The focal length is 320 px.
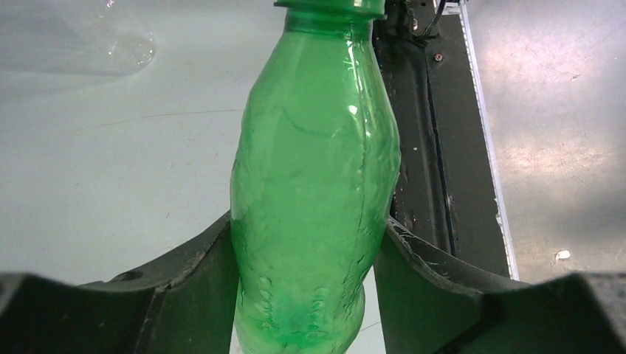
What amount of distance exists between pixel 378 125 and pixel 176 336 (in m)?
0.073

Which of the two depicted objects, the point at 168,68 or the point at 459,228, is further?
the point at 168,68

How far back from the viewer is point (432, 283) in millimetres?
71

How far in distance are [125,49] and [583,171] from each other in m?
0.578

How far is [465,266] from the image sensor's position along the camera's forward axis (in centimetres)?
8.3

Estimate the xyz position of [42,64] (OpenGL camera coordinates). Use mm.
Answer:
(-328, 136, -377)

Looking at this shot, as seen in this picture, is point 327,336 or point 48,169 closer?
point 327,336

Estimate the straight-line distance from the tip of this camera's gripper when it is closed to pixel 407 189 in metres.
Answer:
0.237

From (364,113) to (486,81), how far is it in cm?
39.6

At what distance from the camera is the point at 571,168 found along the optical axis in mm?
380

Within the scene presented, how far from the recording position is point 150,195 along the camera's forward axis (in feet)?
1.131

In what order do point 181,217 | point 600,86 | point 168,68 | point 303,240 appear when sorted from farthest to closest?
point 600,86, point 168,68, point 181,217, point 303,240

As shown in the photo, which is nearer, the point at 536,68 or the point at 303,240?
the point at 303,240

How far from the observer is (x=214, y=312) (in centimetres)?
9.9

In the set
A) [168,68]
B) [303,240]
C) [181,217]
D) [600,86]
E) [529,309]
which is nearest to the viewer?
[529,309]

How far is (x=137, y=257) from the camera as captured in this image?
1.073ft

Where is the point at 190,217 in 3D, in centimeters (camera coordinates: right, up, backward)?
(-13.5, -4.3, -34.1)

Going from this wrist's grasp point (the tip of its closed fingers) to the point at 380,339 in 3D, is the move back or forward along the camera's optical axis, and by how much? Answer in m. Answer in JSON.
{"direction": "forward", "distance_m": 0.172}

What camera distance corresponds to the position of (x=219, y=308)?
4.11 inches

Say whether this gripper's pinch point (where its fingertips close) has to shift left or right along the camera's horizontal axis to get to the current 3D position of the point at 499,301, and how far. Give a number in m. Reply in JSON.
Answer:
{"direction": "right", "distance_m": 0.030}

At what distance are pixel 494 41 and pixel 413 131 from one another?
0.183m

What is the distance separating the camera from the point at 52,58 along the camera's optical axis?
14.98 inches

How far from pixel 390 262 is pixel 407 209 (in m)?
0.259

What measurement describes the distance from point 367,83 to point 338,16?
0.019 m

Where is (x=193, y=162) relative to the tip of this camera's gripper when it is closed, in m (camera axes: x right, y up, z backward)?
(-0.135, 0.035, -0.208)

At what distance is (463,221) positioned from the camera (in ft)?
1.158

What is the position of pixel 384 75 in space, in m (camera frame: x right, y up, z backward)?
(0.087, 0.128, -0.398)
